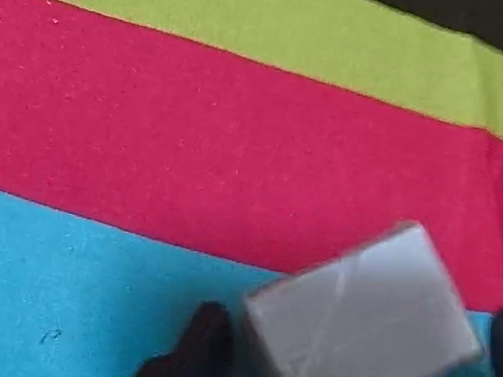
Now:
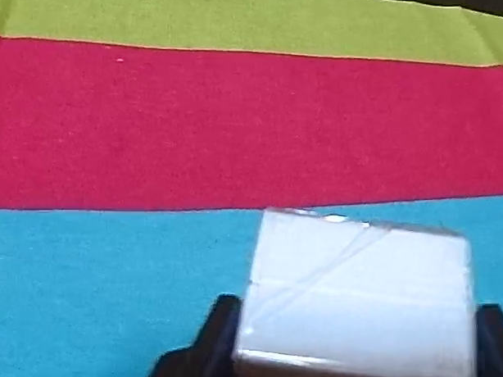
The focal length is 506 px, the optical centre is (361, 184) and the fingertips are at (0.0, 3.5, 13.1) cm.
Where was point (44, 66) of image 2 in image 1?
out of view
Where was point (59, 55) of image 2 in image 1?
[1, 1]
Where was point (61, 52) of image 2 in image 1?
out of view
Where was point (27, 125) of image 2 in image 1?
out of view
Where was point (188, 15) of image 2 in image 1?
out of view
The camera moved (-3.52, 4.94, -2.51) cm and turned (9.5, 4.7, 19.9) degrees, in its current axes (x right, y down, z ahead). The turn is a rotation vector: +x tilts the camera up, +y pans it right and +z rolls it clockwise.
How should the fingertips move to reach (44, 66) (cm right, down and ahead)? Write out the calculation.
Match in image 1: out of view, so can't triangulate
Estimated depth ~ 14.2 cm
Right of the camera ~ -10.6 cm
Down from the camera ~ -3.9 cm
From the fingertips = (right, down, depth) - fingertips = (-10.6, -3.9, 14.2) - (0.0, 3.5, 13.1) = (-10.6, -7.4, 1.1) cm
Between the fingers? no
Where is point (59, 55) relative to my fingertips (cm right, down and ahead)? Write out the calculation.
Match in image 1: (1, 1)
Lens distortion: significant, but it mostly cancels in the depth
Corrected for the turn = (1, 1) rotated by (-9.5, -4.7, -19.9) degrees = (-84, 224)
Shift in y = 224 - 55 = 169 px
Pixels from centre = 224 - 184 = 40 px
Depth = (focal length * move down - pixels from centre * move ahead) / shift = (506 * 4.94 - 40 * (-2.51)) / 169 = (2499.64 - (-100.4)) / 169 = 2600.04 / 169 = 15.4 cm
Right of the camera ~ -10.8 cm
Down from the camera ~ -4.6 cm
From the fingertips = (right, down, depth) - fingertips = (-10.8, -4.6, 15.4) - (0.0, 3.5, 13.1) = (-10.8, -8.1, 2.3) cm
Between the fingers? no
